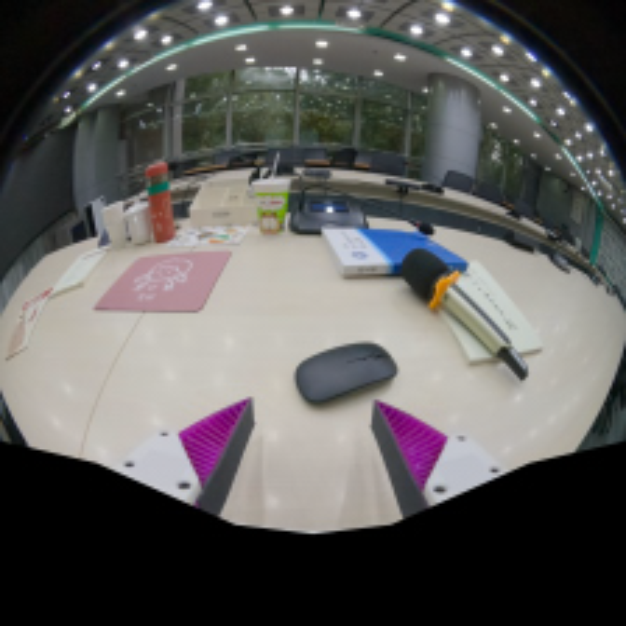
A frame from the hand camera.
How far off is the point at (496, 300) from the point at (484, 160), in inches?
~236 in.
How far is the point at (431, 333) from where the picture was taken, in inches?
~13 in.
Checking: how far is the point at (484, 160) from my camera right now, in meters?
~3.67 m.
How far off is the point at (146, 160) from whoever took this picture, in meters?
~3.48 m.
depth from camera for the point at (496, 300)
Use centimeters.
~38 cm.
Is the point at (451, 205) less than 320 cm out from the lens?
Yes.
